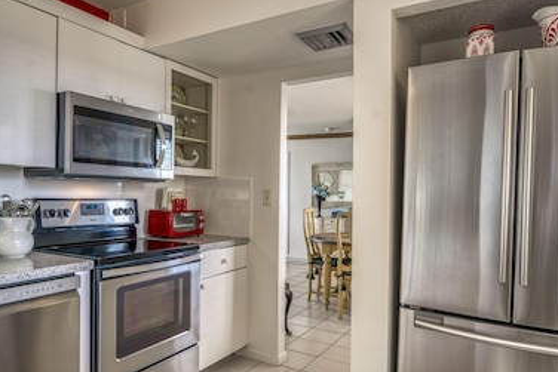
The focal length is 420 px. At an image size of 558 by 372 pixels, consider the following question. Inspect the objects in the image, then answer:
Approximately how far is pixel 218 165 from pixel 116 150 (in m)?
1.08

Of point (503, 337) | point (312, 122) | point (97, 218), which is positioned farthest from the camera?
point (312, 122)

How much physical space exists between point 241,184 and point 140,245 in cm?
100

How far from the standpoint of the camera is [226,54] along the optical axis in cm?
280

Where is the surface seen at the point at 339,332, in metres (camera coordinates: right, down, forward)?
(0.54, 1.38, 3.97)

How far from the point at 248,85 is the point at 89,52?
1275 mm

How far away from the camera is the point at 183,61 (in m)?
2.95

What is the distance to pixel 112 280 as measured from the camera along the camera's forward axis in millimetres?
1970

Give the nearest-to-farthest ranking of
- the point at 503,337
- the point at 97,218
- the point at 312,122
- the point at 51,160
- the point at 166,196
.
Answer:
the point at 503,337, the point at 51,160, the point at 97,218, the point at 166,196, the point at 312,122

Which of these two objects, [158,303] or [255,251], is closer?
[158,303]

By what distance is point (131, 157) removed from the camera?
2474mm

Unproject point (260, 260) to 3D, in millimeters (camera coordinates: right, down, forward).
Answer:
(-156, 566, 3168)

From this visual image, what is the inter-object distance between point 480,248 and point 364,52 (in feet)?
3.29

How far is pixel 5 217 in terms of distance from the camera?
1923 millimetres

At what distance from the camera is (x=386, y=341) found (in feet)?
6.47

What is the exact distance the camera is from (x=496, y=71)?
180cm

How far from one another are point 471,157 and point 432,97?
0.31 m

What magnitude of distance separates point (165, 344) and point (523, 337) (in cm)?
171

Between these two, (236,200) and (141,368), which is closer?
(141,368)

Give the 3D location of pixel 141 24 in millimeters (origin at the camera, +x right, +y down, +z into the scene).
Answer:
(-928, -1082, 2727)

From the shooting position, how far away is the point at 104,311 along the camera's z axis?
1934 mm

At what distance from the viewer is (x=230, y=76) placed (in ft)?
10.9

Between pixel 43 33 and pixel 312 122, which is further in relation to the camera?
pixel 312 122
